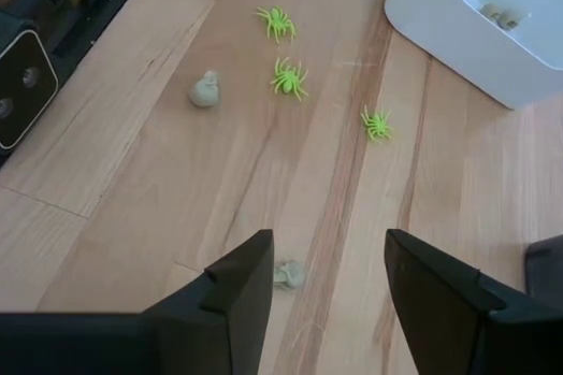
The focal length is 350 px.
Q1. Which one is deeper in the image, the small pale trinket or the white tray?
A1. the white tray

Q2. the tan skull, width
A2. 1.6 cm

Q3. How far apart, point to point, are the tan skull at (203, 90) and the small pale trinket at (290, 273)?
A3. 12.0 cm

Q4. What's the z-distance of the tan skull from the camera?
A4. 20.9 cm

